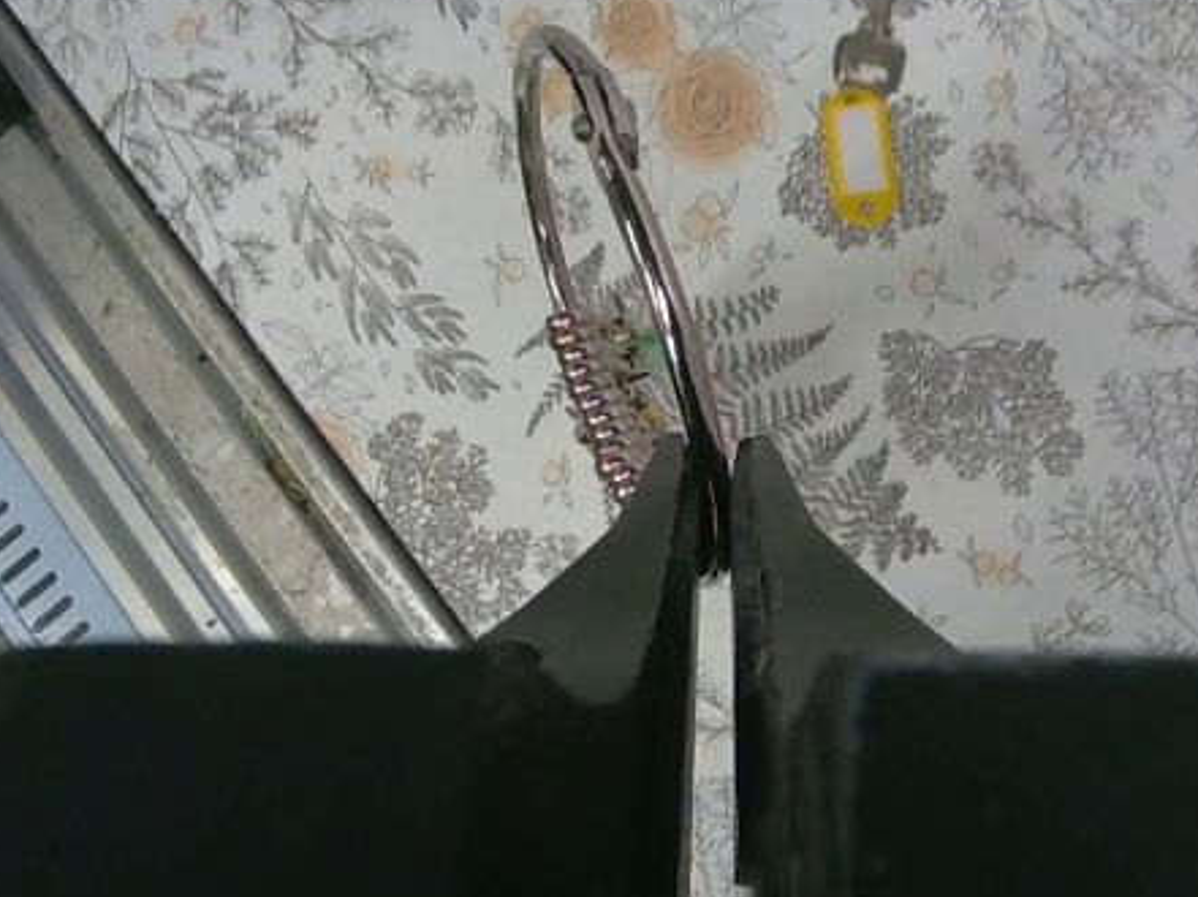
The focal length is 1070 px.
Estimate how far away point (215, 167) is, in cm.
39.2
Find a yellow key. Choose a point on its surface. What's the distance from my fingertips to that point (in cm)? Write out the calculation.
Where the fingertips would meet: at (721, 452), depth ≈ 14.9 cm
Yellow key: at (854, 123), depth ≈ 36.9 cm
Ahead = object depth - fingertip depth = 36.9 - 14.9 = 22.0 cm
Right of the fingertips ≈ 4.5 cm
Down from the fingertips ≈ -8.6 cm
Total distance = √(ahead² + right² + down²) = √(22.0² + 4.5² + (-8.6)²) = 24.0 cm
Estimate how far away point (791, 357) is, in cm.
36.5
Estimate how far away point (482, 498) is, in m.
0.37
